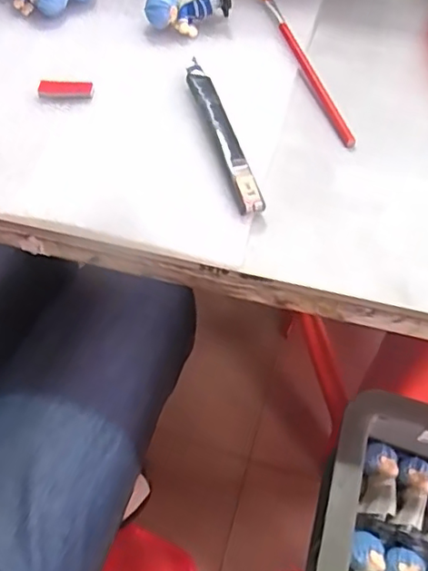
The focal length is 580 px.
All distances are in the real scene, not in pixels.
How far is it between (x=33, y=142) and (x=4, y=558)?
0.267 metres

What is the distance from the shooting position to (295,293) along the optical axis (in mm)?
315

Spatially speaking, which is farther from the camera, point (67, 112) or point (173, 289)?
point (173, 289)

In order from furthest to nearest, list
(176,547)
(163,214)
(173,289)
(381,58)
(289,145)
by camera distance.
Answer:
1. (176,547)
2. (173,289)
3. (381,58)
4. (289,145)
5. (163,214)

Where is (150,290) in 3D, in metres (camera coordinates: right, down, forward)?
(-0.051, 0.004, 0.471)

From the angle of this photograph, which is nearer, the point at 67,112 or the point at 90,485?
the point at 67,112

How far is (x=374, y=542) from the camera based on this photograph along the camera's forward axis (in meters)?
0.417

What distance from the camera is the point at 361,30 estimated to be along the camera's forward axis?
0.429m

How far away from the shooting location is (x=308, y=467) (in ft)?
3.270

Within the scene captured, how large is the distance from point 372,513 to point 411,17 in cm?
36.7

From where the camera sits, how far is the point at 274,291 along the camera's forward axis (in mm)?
319

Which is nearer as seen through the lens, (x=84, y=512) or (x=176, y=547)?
(x=84, y=512)

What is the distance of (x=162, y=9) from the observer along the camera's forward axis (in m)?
0.403

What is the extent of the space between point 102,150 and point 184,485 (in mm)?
751

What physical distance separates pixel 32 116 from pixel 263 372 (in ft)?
2.610

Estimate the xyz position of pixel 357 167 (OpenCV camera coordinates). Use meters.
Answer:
(0.090, -0.074, 0.360)

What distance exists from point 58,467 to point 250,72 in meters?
0.308

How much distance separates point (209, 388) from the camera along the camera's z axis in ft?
3.546

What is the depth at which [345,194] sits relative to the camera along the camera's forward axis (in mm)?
350

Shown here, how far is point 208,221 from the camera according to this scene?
327 millimetres

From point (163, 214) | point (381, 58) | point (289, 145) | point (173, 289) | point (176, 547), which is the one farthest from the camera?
point (176, 547)

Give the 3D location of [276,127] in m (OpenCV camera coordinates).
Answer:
(0.041, -0.104, 0.376)

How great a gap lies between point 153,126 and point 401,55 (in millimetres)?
181
